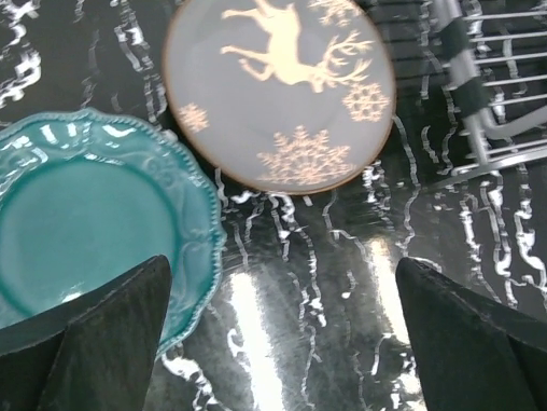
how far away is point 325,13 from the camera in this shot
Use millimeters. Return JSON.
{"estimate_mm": 403}
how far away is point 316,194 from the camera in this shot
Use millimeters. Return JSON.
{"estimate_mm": 398}
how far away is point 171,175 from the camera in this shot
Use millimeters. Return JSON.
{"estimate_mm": 348}
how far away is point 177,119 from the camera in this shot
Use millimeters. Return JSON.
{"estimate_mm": 342}
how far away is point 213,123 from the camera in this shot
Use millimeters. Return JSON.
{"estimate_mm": 359}
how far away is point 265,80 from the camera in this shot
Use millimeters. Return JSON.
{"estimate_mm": 384}
